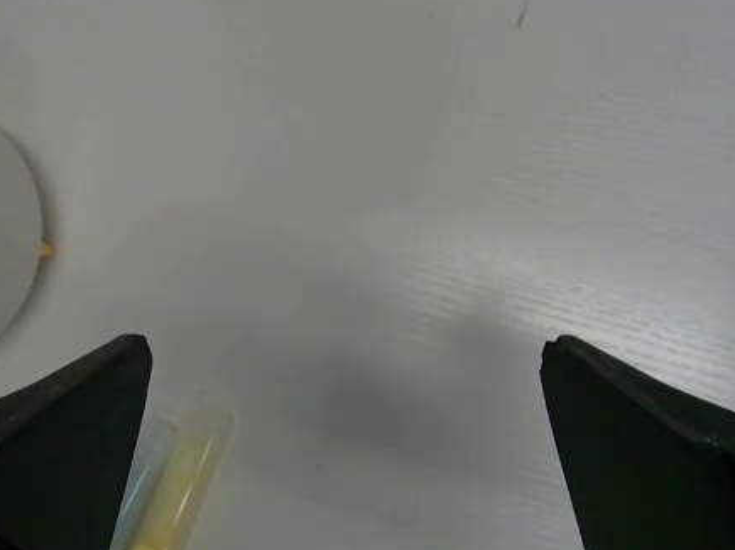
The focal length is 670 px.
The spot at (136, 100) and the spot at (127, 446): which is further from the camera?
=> the spot at (136, 100)
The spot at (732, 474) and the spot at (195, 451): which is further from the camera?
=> the spot at (195, 451)
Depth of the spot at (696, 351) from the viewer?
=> 30.4cm
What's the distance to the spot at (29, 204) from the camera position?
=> 33.7cm
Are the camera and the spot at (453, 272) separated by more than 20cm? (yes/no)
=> yes
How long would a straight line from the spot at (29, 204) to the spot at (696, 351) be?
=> 33.4cm
